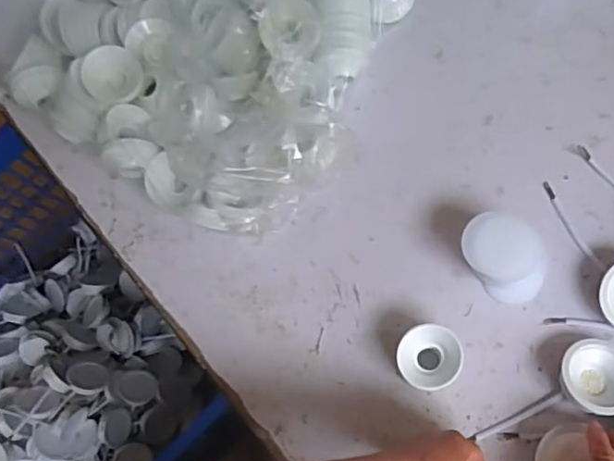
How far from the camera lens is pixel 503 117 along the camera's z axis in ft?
2.068

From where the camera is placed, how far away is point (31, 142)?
2.295ft

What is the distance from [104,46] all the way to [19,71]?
0.088 m

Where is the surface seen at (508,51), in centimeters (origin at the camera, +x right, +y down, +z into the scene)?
(21.3, -18.1, 64.7)

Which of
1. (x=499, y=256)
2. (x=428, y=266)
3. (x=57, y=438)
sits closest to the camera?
(x=499, y=256)

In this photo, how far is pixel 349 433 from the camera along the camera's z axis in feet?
1.808

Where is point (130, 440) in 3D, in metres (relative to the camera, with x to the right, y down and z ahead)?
(-0.335, 0.406, 1.113)

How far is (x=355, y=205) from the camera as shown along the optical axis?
0.631 metres

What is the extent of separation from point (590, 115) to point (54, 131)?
1.826ft

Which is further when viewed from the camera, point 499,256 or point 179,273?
point 179,273

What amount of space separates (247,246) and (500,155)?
0.912 feet

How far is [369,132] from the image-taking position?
65.0cm

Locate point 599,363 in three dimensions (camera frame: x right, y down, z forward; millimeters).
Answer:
(275, 125, 519)

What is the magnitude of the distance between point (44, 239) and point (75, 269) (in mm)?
89

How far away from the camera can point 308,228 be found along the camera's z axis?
629 mm

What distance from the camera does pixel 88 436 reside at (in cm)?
110.3

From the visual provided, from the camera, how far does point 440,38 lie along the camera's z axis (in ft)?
2.188

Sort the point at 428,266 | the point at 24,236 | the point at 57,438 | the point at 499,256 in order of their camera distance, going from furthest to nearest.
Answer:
the point at 24,236 → the point at 57,438 → the point at 428,266 → the point at 499,256

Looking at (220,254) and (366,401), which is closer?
(366,401)

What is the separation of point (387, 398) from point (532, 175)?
0.886ft

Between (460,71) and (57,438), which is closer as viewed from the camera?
(460,71)

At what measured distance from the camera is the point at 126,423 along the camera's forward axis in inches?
44.12

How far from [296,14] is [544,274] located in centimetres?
34.8
